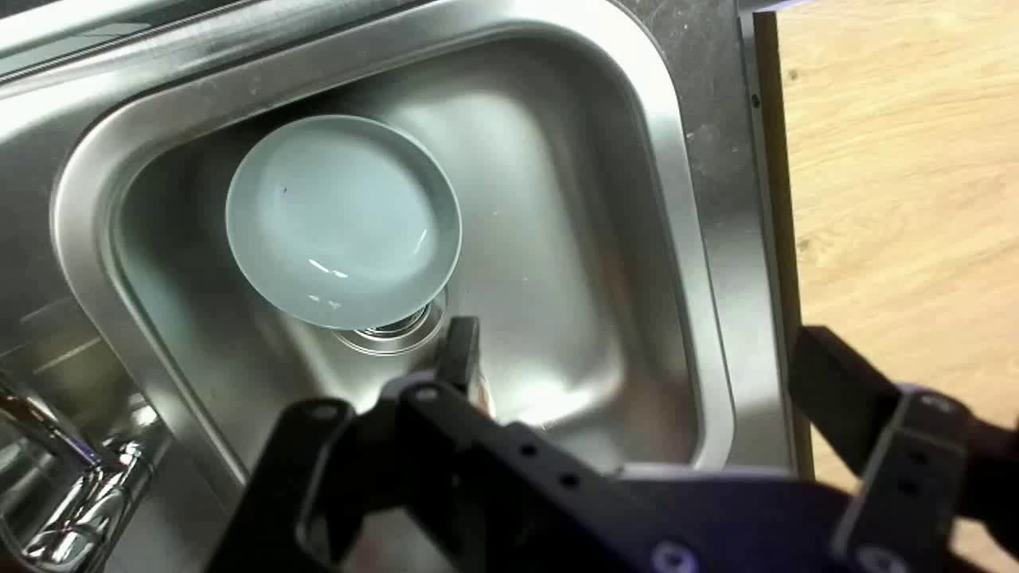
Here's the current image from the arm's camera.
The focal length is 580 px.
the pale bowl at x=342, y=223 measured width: 19.0 centimeters
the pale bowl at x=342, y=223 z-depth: 52.6 centimeters
